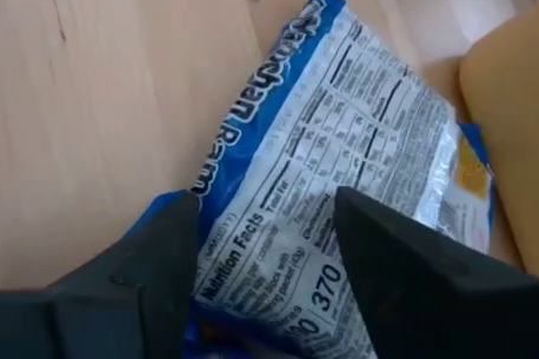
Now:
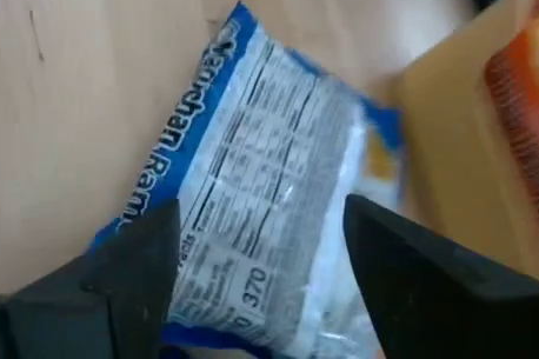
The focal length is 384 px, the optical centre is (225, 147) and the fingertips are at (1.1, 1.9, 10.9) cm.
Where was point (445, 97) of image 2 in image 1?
[519, 81]
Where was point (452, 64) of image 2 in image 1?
[527, 43]
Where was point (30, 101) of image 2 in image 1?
[50, 85]
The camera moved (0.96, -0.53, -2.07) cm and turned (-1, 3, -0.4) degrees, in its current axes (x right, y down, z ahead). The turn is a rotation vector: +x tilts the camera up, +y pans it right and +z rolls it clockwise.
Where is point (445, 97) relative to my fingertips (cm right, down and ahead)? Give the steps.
In image 1: (519, 81)
Lens distortion: small
With the camera's turn undone = (519, 81) rotated by (1, -3, 0.4) degrees = (490, 79)
Shift in x = 490 − 445 = 45 px
Pixels from centre = 490 − 225 = 265 px
Depth = (focal length × move right − pixels from centre × move ahead) / shift = (384 × 0.96 − 265 × (-2.07)) / 45 = (368.64 − (-548.55)) / 45 = 917.19 / 45 = 20.4 cm
Right of the camera = (x − centre x) × depth / focal length = (445 − 225) × 20.4 / 384 = 11.7 cm
Down from the camera = (y − centre y) × depth / focal length = (97 − 147) × 20.4 / 384 = -2.7 cm
Offset = (right, down, depth) − fingertips = (11.7, -2.7, 20.4) − (1.1, 1.9, 10.9) = (10.6, -4.6, 9.5) cm
Between the fingers? no
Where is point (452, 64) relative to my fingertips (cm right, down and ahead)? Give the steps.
In image 1: (527, 43)
Lens distortion: small
With the camera's turn undone = (527, 43) rotated by (1, -3, 0.4) degrees = (498, 42)
Shift in x = 498 − 452 = 46 px
Pixels from centre = 498 − 225 = 273 px
Depth = (focal length × move right − pixels from centre × move ahead) / shift = (384 × 0.96 − 273 × (-2.07)) / 46 = (368.64 − (-565.11)) / 46 = 933.75 / 46 = 20.3 cm
Right of the camera ≈ 12.1 cm
Down from the camera ≈ -4.5 cm
Offset = (right, down, depth) − fingertips = (12.1, -4.5, 20.3) − (1.1, 1.9, 10.9) = (11.0, -6.4, 9.4) cm
Between the fingers? no
